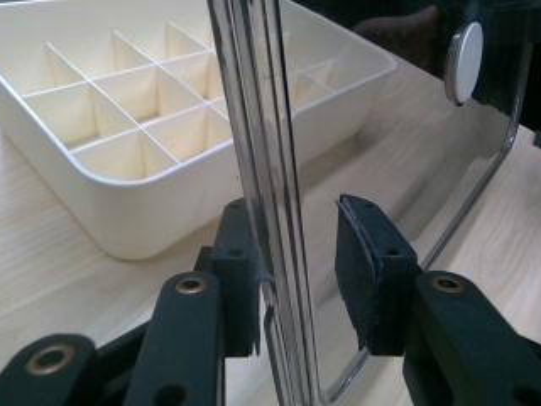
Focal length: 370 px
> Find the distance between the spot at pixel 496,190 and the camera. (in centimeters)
37.2 centimeters from the camera.
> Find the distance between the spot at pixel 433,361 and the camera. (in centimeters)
6.8 centimeters from the camera.
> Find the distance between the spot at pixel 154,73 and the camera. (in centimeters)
29.3 centimeters from the camera.
